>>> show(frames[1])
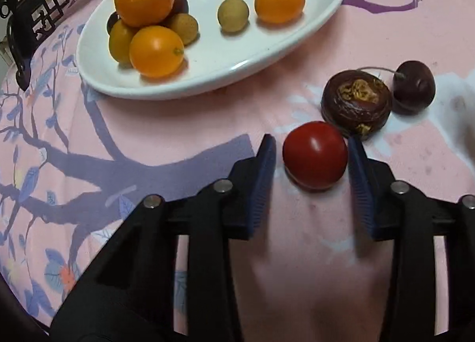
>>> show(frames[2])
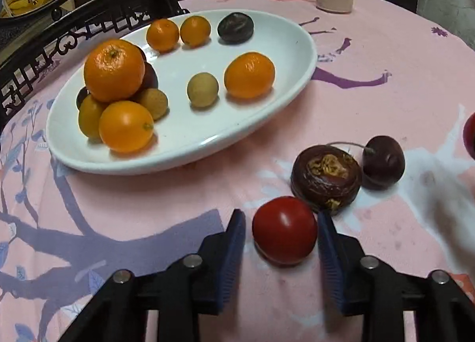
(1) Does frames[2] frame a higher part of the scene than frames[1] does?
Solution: yes
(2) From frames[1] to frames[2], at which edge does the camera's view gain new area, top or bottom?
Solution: top
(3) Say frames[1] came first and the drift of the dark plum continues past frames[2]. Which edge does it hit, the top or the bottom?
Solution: the bottom
